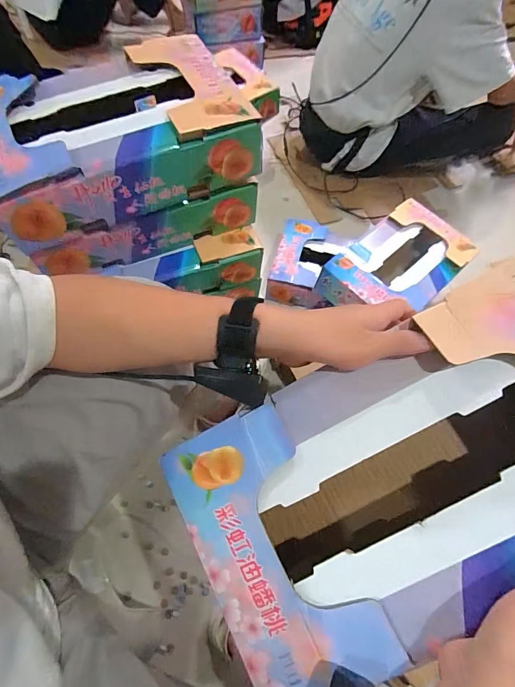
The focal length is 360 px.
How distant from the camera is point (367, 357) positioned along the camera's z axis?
0.328m

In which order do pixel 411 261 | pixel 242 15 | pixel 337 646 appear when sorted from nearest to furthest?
1. pixel 337 646
2. pixel 411 261
3. pixel 242 15

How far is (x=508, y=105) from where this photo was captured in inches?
50.67

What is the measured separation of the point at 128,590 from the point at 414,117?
5.432 ft

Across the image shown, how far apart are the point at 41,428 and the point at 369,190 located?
142.3 centimetres

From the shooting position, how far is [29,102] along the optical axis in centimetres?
58.8

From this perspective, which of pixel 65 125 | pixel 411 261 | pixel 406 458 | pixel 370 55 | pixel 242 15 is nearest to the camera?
pixel 406 458

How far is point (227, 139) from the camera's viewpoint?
581mm

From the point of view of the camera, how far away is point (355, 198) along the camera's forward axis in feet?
4.732

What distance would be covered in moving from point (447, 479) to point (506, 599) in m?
0.132

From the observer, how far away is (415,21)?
109.2cm

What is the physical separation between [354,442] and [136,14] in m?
2.508

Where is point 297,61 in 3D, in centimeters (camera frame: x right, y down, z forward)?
(19.5, -142.0, 196.4)

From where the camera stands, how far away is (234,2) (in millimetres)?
1501

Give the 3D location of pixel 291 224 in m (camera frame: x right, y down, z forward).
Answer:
(0.105, -0.377, 1.208)

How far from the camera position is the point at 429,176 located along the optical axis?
1.498m

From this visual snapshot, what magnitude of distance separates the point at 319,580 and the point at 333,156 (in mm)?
1445

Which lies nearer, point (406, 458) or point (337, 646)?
point (337, 646)

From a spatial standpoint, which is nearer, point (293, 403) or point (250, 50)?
point (293, 403)

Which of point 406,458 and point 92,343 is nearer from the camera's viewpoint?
point 92,343

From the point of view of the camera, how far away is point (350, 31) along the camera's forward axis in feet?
3.980

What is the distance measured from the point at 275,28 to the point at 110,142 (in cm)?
193.9

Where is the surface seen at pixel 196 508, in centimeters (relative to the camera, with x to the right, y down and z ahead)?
(-6.1, 16.3, 33.6)
